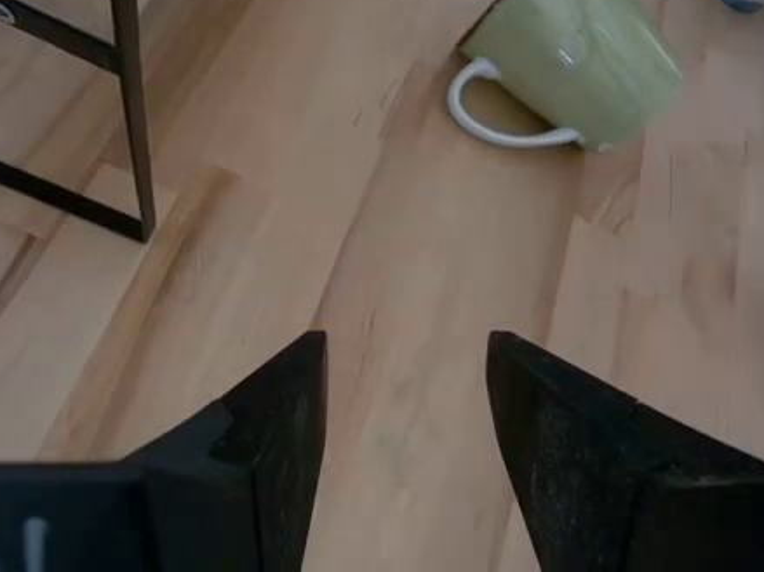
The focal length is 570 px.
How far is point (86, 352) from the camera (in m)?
0.27
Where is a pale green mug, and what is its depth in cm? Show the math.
Pixel: (564, 40)
Endpoints: (495, 6), (625, 136)
Size in the image = sqrt((625 - 495)^2 + (136 - 6)^2) = 184 px
Physical size: about 11.6 cm
Distance from the camera = focal length * physical size / size in the image = 570 * 11.6 / 184 = 35.9 cm
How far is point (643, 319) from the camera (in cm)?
37.6
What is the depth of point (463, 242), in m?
0.35
